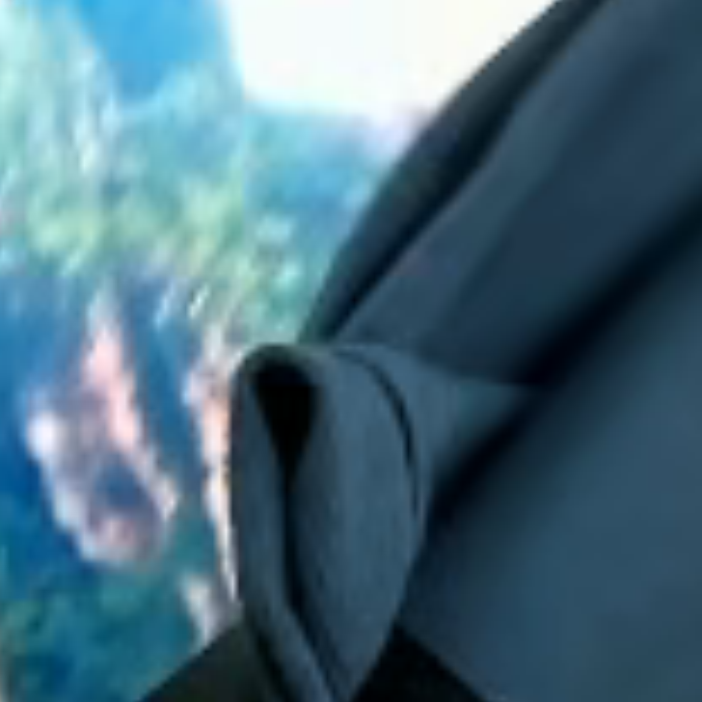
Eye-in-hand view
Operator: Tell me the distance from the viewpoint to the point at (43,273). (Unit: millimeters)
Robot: 405
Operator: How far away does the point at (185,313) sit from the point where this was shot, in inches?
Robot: 16.2
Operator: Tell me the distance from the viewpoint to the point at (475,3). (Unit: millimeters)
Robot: 419
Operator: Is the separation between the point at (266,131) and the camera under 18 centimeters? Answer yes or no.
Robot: no
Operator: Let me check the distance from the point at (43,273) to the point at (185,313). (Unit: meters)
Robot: 0.037
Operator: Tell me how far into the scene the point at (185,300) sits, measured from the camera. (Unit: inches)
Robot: 16.2
